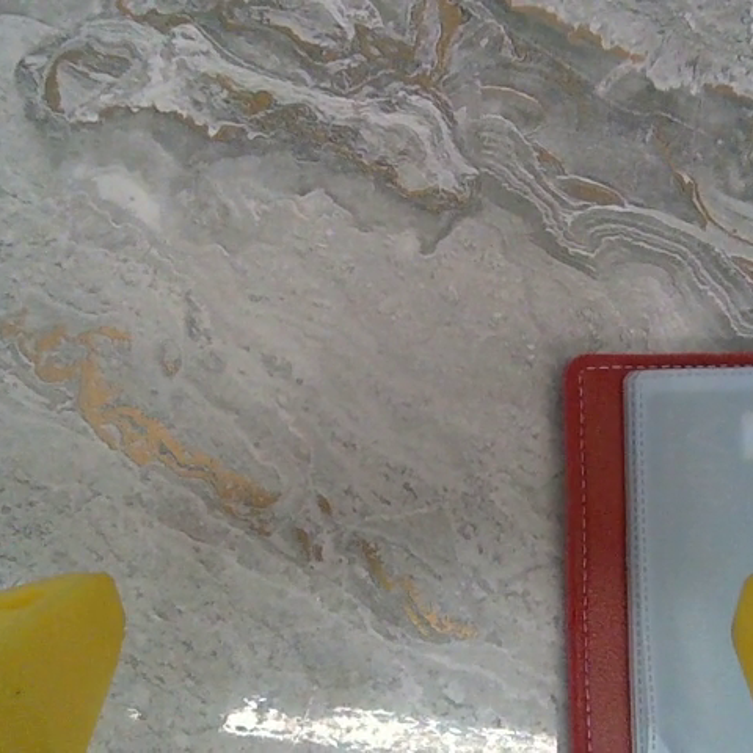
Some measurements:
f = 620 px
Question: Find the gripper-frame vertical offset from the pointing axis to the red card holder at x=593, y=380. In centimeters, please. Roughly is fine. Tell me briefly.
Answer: A correction of 1cm up.

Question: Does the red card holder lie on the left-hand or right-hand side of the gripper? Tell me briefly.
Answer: Right, as far as I can tell.

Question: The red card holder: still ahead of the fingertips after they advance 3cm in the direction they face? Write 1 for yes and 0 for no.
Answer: 1

